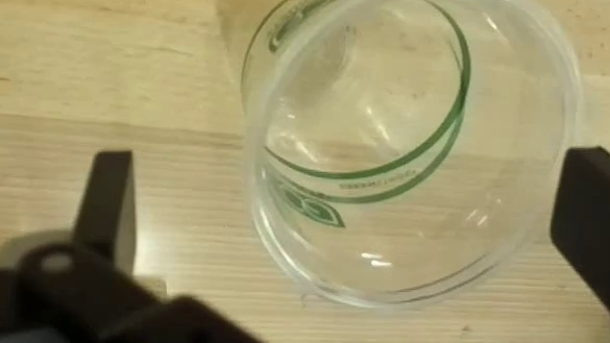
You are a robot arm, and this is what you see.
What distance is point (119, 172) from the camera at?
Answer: about 5.5 in
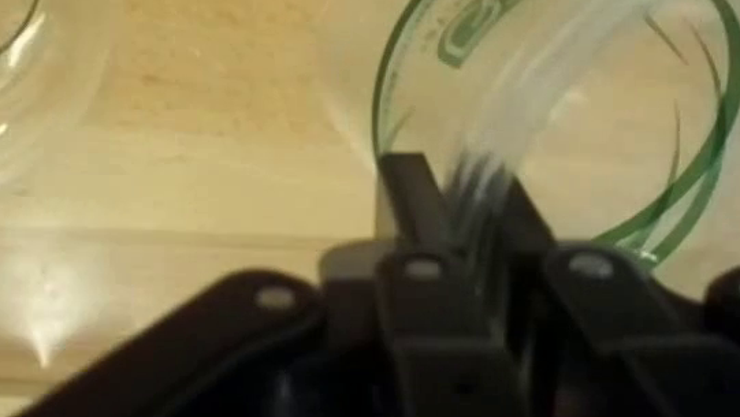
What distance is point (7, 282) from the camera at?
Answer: about 14.3 in
